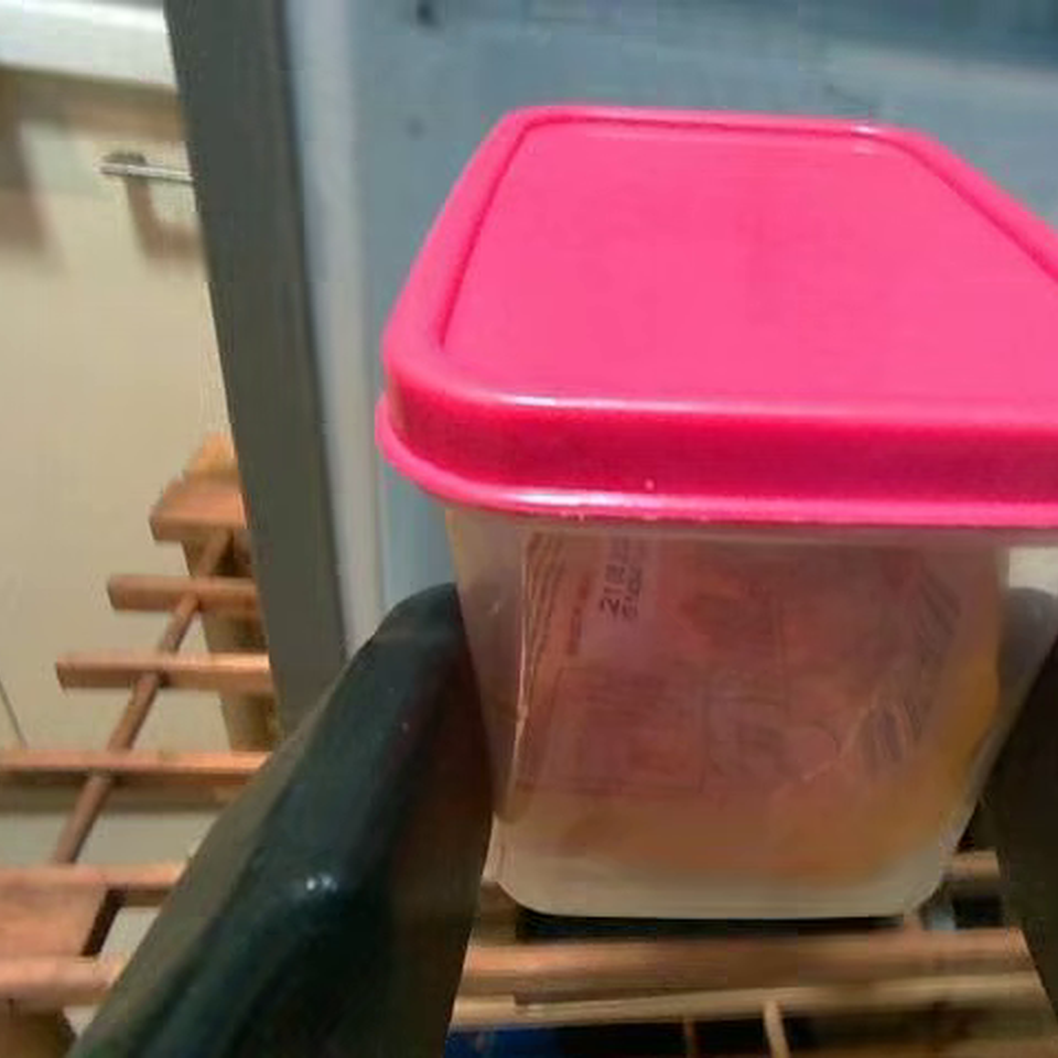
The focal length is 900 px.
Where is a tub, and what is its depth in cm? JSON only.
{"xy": [768, 530], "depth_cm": 6.2}
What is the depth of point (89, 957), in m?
0.257
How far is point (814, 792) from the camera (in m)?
0.094
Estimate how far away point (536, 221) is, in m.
0.094
